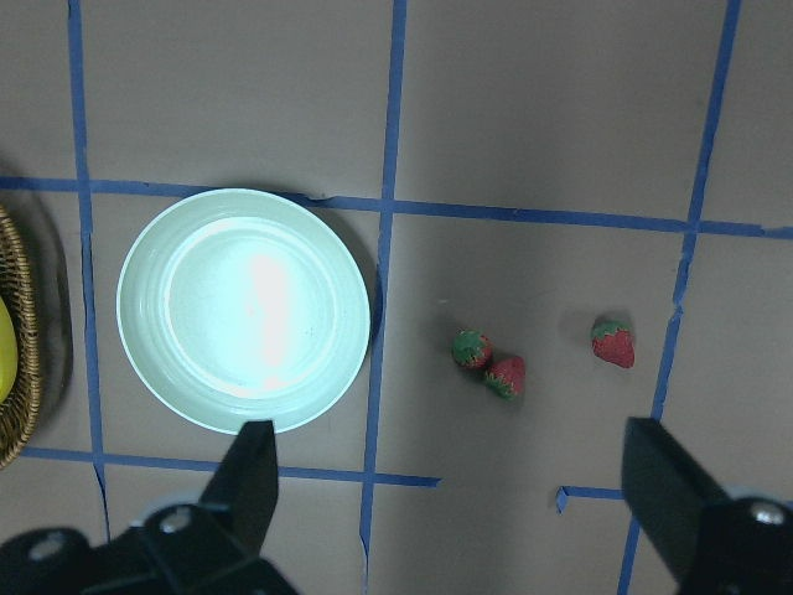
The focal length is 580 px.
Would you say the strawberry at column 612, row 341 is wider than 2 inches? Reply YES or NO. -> NO
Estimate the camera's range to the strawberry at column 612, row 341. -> ~44 centimetres
